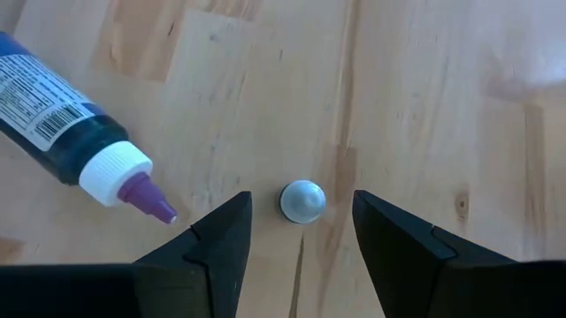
(1) Which horizontal direction does the small round silver cap at <302, 201> take toward the slim dark bottle in this image, right or left?
Solution: left
(2) Using the small round silver cap at <302, 201> as the origin, is the slim dark bottle up or down along the image's vertical axis?
Solution: up
(3) Does the gripper undershoot the slim dark bottle with its fingertips when it advances 4.8 cm in its pointing direction? Return a boolean.
Solution: false
